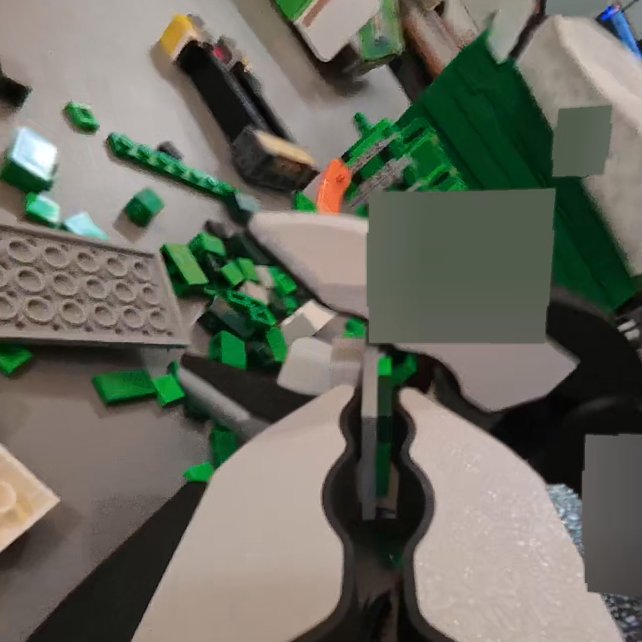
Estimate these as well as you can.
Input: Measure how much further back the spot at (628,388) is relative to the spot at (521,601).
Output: 87 mm
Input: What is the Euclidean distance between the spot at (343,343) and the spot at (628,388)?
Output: 87 mm
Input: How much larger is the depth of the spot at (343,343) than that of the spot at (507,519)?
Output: 72 mm
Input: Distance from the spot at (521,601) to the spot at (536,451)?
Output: 104 mm
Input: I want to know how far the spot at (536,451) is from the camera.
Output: 160 mm
